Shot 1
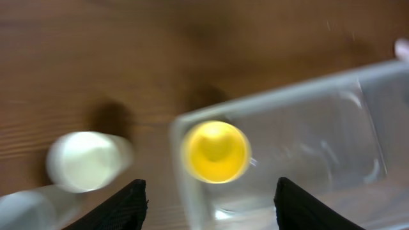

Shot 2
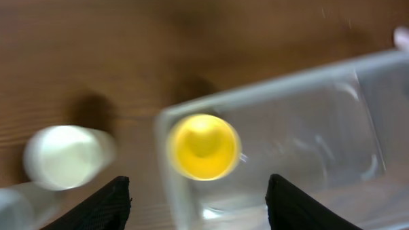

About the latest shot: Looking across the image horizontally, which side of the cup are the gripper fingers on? right
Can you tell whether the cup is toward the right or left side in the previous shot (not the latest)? left
